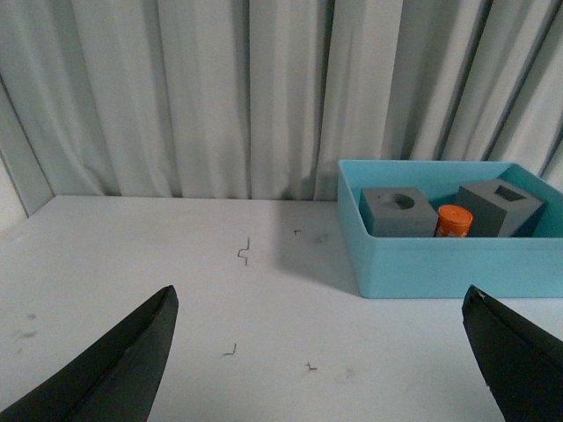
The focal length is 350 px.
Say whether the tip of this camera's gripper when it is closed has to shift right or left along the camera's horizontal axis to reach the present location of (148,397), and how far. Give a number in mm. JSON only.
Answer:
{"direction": "left", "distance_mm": 41}

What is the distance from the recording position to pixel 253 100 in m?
0.56

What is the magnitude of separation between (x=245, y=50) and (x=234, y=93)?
0.07m

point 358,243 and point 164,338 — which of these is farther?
point 358,243

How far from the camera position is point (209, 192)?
66.9 cm

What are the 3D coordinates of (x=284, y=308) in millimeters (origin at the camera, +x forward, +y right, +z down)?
(449, 4, 118)

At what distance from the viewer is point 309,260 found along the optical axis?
52.9cm

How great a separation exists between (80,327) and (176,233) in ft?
0.67

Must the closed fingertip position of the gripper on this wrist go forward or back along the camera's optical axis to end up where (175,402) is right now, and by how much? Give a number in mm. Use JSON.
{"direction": "forward", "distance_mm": 239}

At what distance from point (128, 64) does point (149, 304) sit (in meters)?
0.55

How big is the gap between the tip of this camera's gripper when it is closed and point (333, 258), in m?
0.44

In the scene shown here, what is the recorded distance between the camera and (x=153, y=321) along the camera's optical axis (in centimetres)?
8.3

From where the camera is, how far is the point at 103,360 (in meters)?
0.07

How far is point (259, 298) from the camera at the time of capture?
0.46m

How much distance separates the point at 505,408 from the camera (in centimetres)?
8.4

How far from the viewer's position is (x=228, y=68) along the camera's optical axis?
54.0 centimetres

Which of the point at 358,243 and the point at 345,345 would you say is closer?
the point at 345,345

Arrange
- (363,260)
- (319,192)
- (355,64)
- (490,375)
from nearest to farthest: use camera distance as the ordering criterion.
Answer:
(490,375), (363,260), (355,64), (319,192)

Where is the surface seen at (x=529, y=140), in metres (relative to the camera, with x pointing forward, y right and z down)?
(0.608, 0.434, -0.133)

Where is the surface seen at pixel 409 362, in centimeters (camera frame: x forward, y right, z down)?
(38.2, 14.1, 16.1)

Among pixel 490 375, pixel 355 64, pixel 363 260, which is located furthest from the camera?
pixel 355 64

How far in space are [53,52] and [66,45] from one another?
0.02 m

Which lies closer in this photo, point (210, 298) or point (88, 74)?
point (210, 298)

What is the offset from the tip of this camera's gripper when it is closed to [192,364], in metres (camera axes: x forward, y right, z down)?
(0.275, -0.105, 0.139)

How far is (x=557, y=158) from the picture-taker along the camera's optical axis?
25.36 inches

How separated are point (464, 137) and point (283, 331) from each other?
0.45m

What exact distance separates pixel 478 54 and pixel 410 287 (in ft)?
1.24
